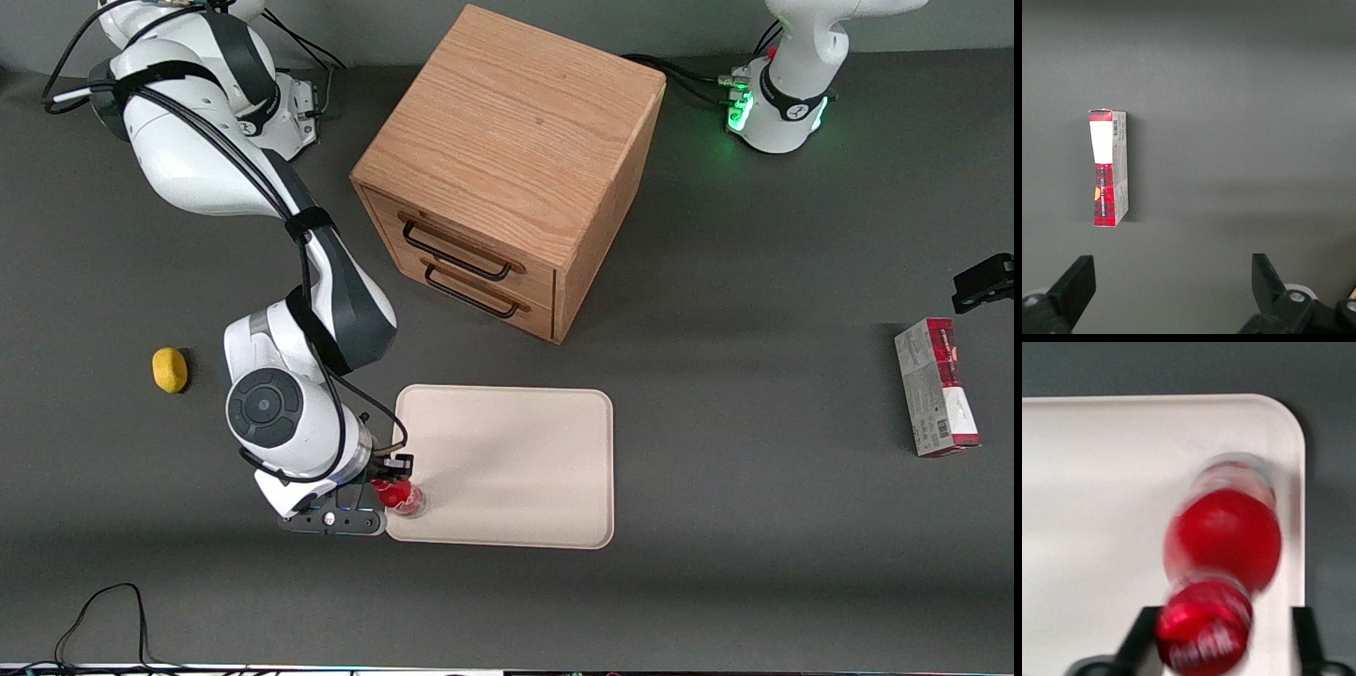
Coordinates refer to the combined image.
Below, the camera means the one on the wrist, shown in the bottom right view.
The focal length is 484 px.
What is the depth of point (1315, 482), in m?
0.31
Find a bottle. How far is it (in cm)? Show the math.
Position in the image: (1220, 543)
Endpoints: (1163, 561), (1275, 571)
Apparent size = √((1275 - 1163)² + (571 - 561)²) = 112 px
Actual size ≈ 4.4 cm
Distance = focal length · actual size / apparent size = 484 · 4.4 / 112 = 19.0 cm
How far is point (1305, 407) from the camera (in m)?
0.31
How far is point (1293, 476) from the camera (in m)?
0.31
